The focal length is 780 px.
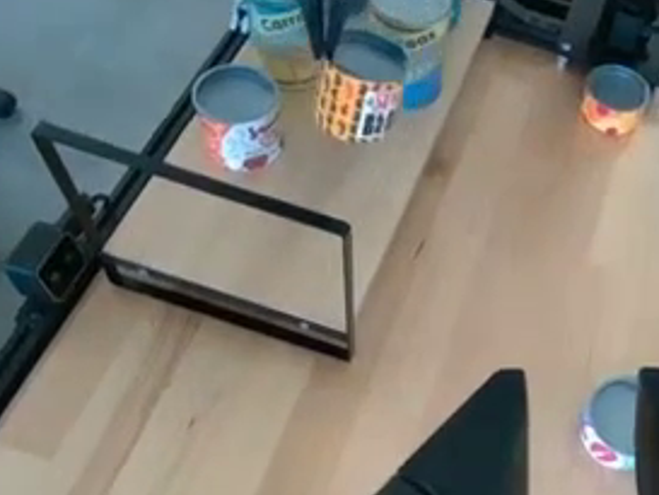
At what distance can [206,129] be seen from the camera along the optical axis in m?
0.653

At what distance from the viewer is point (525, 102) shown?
77.6cm

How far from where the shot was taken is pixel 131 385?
2.045 ft

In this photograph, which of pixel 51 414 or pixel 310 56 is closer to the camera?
pixel 51 414

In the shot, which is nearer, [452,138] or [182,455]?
[182,455]

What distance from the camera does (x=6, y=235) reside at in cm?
170.1

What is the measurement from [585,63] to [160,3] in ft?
4.959

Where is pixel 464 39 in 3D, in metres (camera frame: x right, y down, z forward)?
(0.135, -0.205, 0.771)

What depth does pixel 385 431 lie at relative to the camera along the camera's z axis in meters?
0.592

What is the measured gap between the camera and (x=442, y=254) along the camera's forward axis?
678mm

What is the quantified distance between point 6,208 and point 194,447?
4.201 feet

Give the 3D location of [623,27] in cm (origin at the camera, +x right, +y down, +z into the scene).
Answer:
(29.8, -22.6, 76.3)

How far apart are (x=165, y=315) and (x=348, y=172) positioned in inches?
7.31

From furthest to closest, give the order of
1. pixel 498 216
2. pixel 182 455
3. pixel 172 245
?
pixel 498 216
pixel 172 245
pixel 182 455

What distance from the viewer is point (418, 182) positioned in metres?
0.724

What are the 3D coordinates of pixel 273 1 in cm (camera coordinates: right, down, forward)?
(-4.0, -19.7, 66.0)

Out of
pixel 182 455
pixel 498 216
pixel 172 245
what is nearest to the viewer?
pixel 182 455

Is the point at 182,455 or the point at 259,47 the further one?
the point at 259,47

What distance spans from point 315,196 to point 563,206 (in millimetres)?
229

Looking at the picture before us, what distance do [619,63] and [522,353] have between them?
0.351 metres

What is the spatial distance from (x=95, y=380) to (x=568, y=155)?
0.456 metres

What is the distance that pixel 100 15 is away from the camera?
6.774 ft

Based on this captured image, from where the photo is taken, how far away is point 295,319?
1.997 feet
